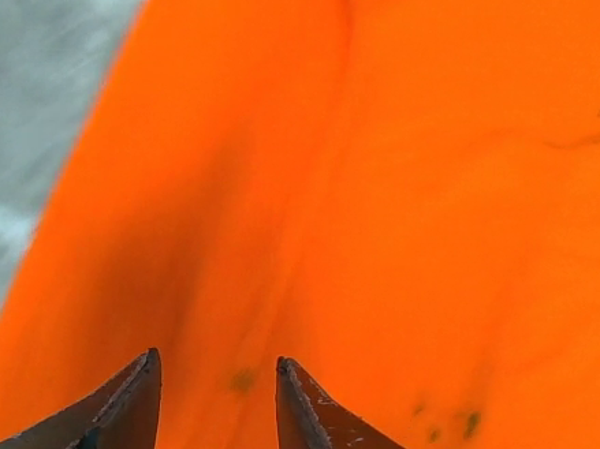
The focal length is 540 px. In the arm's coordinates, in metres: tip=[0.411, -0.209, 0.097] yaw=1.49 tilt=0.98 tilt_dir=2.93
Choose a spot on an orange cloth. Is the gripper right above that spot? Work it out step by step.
Orange cloth: pixel (397, 182)
Where the gripper would land: (189, 361)
Error right in the image ≈ 0.095 m
Error up in the image ≈ 0.085 m
Image right, in the arm's axes = (cos(yaw), sin(yaw)) = (cos(1.49), sin(1.49)) = (0.081, 0.997)
Image up, in the arm's axes = (-sin(yaw), cos(yaw)) = (-0.997, 0.081)
Move = error right × image right + error up × image up = 0.095 × (0.081, 0.997) + 0.085 × (-0.997, 0.081) = (-0.077, 0.102) m
New position = tip + move = (0.411, -0.209) + (-0.077, 0.102) = (0.334, -0.107) m
Distance to move = √((-0.077)² + 0.102²) = 0.128 m
Lined up (within 0.02 m)? 0.128 ≥ 0.02, so no
